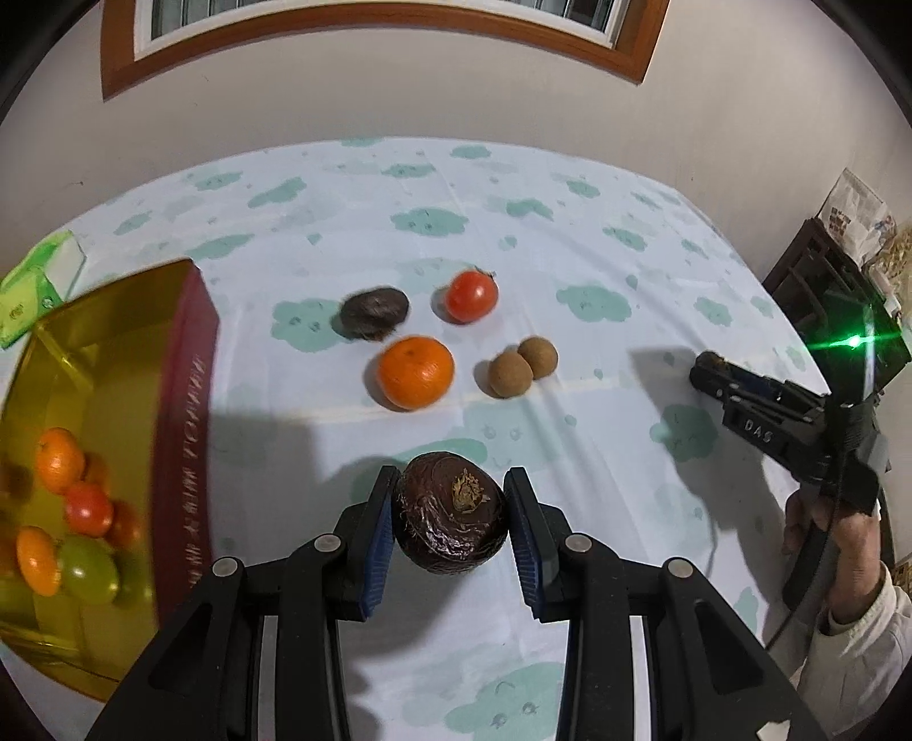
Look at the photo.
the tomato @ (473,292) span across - 3.5cm.
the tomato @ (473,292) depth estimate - 20.6cm.
